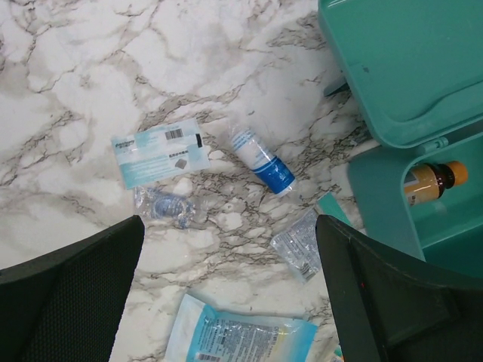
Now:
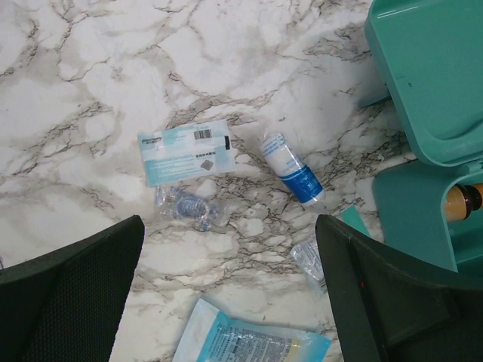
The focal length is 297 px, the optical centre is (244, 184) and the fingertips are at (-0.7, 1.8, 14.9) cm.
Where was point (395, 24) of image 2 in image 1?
[345, 12]
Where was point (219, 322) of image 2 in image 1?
[205, 315]
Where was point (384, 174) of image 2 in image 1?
[358, 159]
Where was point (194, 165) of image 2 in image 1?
[168, 165]
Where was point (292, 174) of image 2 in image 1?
[263, 167]
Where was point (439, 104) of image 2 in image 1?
[397, 87]
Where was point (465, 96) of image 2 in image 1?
[422, 76]
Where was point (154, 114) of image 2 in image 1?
[125, 118]
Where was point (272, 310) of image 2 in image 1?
[258, 300]
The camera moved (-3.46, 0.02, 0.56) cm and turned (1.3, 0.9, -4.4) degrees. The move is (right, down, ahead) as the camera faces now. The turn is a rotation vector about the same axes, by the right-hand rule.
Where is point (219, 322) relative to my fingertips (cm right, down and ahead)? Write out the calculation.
Match in image 1: (205, 315)
Lens distortion: small
With the camera's turn undone = (205, 315) rotated by (-1.3, -0.9, 4.4) degrees = (189, 320)
Parallax in x = 189 − 219 = -30 px
Pixels from centre = 189 − 244 = -55 px
Depth = (focal length × move right − pixels from centre × move ahead) ÷ parallax = (297 × (-3.46) − (-55) × 0.56) ÷ (-30) = (-1027.62 − (-30.8)) ÷ (-30) = -996.82 ÷ (-30) = 33.2 cm
Right of the camera = (x − centre x) × depth ÷ focal length = (219 − 244) × 33.2 ÷ 297 = -2.8 cm
Down from the camera = (y − centre y) × depth ÷ focal length = (322 − 184) × 33.2 ÷ 297 = 15.4 cm
Offset = (right, down, depth) − fingertips = (-2.8, 15.4, 33.2) − (-0.7, 1.8, 14.9) = (-2.1, 13.6, 18.3) cm
Between the fingers? no
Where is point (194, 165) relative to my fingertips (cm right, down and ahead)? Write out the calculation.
Match in image 1: (168, 165)
Lens distortion: small
With the camera's turn undone = (168, 165) rotated by (-1.3, -0.9, 4.4) degrees = (165, 166)
Parallax in x = 165 − 194 = -29 px
Pixels from centre = 165 − 244 = -79 px
Depth = (focal length × move right − pixels from centre × move ahead) ÷ parallax = (297 × (-3.46) − (-79) × 0.56) ÷ (-29) = (-1027.62 − (-44.24)) ÷ (-29) = -983.38 ÷ (-29) = 33.9 cm
Right of the camera = (x − centre x) × depth ÷ focal length = (194 − 244) × 33.9 ÷ 297 = -5.7 cm
Down from the camera = (y − centre y) × depth ÷ focal length = (165 − 184) × 33.9 ÷ 297 = -2.2 cm
Offset = (right, down, depth) − fingertips = (-5.7, -2.2, 33.9) − (-0.7, 1.8, 14.9) = (-5.0, -4.0, 19.0) cm
Between the fingers? no
